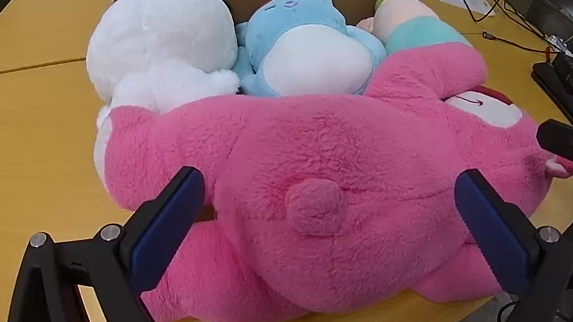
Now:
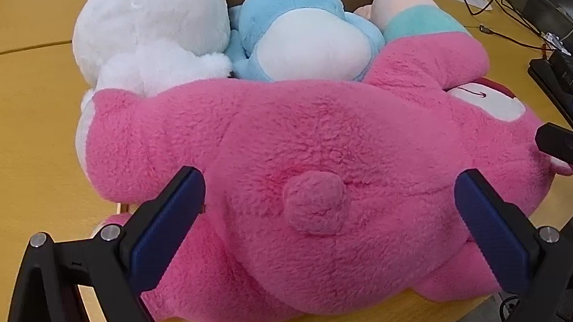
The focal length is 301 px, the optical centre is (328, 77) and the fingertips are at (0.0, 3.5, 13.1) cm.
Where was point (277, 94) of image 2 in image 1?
[280, 110]
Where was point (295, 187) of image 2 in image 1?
[296, 193]
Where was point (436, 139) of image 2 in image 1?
[432, 146]
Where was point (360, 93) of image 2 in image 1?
[358, 106]
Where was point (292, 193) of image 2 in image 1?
[293, 198]
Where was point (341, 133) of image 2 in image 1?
[338, 144]
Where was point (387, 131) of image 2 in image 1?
[383, 140]
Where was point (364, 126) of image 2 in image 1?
[360, 137]
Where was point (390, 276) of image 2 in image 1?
[387, 275]
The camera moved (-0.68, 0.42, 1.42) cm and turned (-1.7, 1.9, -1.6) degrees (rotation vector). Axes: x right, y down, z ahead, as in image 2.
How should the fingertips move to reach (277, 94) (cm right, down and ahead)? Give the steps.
Match in image 1: (280, 110)
Lens distortion: small
Corrected for the turn = (280, 110) rotated by (1.7, -1.9, 1.6) degrees = (269, 100)
Shift in x = 269 - 277 = -8 px, too small to triangulate
Depth ≈ 14.7 cm
Right of the camera = (x - centre x) × depth / focal length = (277 - 328) × 14.7 / 301 = -2.5 cm
Down from the camera = (y - centre y) × depth / focal length = (94 - 77) × 14.7 / 301 = 0.8 cm
Offset = (right, down, depth) - fingertips = (-2.5, 0.8, 14.7) - (0.0, 3.5, 13.1) = (-2.5, -2.7, 1.6) cm
Would closing now pinch that exact spot? no
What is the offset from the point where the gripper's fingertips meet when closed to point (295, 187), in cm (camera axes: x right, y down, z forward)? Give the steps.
Match in image 1: (296, 193)
Lens distortion: small
Corrected for the turn = (296, 193) rotated by (1.7, -1.9, 1.6) degrees = (283, 182)
Shift in x = 283 - 295 = -12 px
Pixels from centre = 283 - 328 = -45 px
Depth = (focal length × move right - pixels from centre × move ahead) / shift = (301 × (-0.68) - (-45) × 1.42) / (-12) = (-204.68 - (-63.9)) / (-12) = -140.78 / (-12) = 11.7 cm
Right of the camera ≈ -1.4 cm
Down from the camera ≈ 4.5 cm
Offset = (right, down, depth) - fingertips = (-1.4, 4.5, 11.7) - (0.0, 3.5, 13.1) = (-1.4, 1.0, -1.4) cm
Would closing now pinch that exact spot? yes
